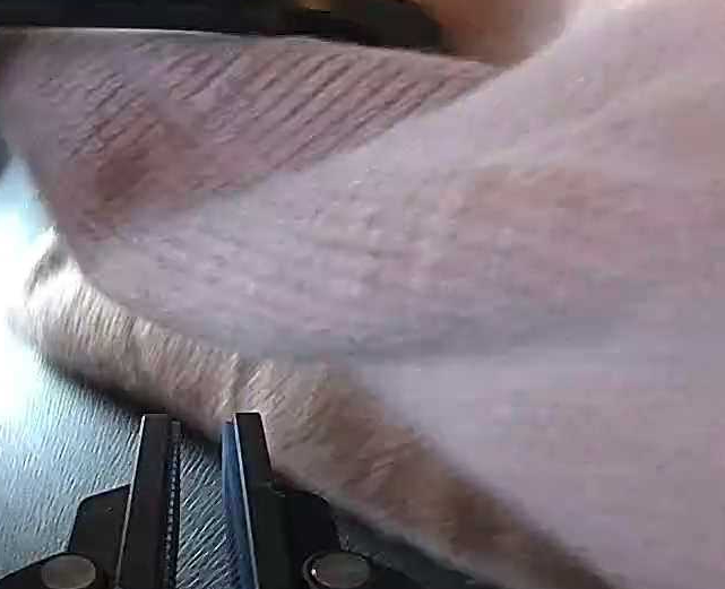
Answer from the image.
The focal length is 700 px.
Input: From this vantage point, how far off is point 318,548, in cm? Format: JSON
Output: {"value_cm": 8.4}
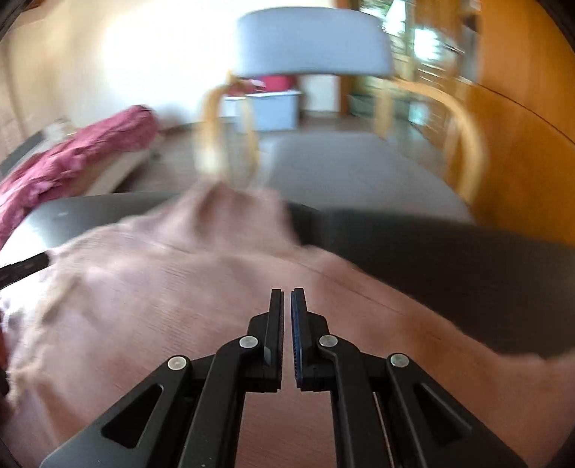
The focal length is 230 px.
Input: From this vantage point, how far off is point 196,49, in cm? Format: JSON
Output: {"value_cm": 153.5}
